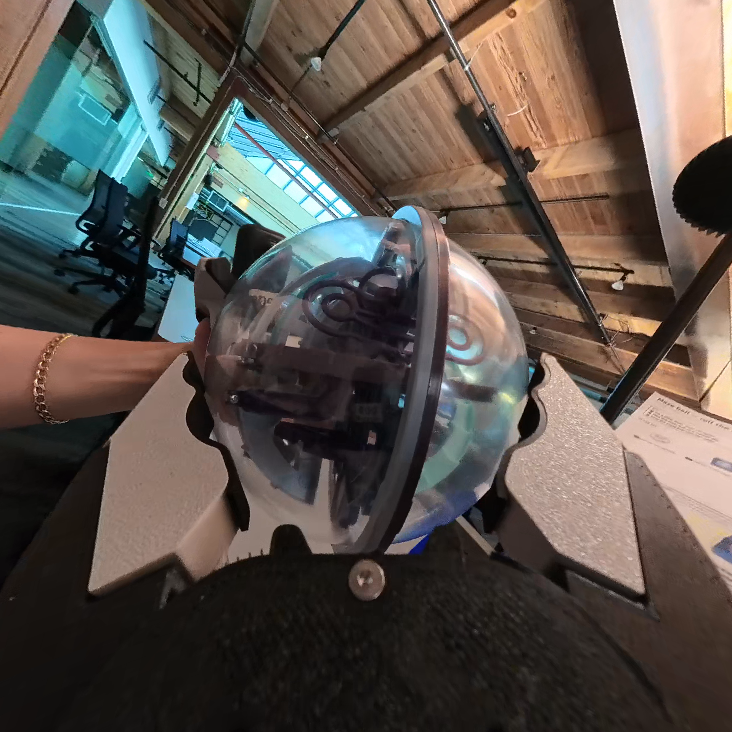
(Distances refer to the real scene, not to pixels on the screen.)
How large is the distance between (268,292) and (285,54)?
5459 millimetres

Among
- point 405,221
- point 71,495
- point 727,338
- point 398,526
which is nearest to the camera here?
point 71,495

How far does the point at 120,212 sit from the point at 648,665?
3.764m

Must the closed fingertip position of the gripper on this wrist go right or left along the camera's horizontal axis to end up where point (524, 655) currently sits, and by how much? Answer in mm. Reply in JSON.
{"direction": "right", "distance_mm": 22}

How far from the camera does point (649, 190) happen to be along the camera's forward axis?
2.690 metres

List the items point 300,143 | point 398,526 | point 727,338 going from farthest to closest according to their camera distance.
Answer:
point 300,143 > point 727,338 > point 398,526

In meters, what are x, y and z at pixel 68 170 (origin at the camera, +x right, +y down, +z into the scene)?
(-4.211, -2.770, 4.346)

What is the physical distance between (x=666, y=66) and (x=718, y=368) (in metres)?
3.458

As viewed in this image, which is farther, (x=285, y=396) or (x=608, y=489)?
(x=285, y=396)

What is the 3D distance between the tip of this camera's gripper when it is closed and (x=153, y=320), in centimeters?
368.4

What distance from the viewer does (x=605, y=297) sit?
14.376ft

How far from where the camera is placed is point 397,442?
84 millimetres

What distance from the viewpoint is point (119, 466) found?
0.072 meters

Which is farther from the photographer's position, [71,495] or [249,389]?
[249,389]

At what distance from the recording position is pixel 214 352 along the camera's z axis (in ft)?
0.371

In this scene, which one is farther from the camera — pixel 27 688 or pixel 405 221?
pixel 405 221

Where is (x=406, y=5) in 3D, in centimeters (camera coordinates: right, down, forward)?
(33.1, -296.3, 252.7)

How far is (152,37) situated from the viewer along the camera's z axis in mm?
4739

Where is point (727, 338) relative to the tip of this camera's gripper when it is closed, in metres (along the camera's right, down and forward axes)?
(3.450, -0.249, 2.774)

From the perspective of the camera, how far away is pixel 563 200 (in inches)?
132.43

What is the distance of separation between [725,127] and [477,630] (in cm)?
267.5

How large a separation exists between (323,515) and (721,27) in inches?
95.16

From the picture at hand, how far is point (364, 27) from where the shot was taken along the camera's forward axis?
2906mm

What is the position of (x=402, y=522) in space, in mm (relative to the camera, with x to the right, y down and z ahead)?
(10, 45, 89)

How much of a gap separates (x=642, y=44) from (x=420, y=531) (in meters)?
2.258

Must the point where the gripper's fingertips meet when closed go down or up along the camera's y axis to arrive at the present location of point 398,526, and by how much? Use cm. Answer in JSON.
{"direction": "down", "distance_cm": 6.1}

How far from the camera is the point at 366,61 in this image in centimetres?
325.0
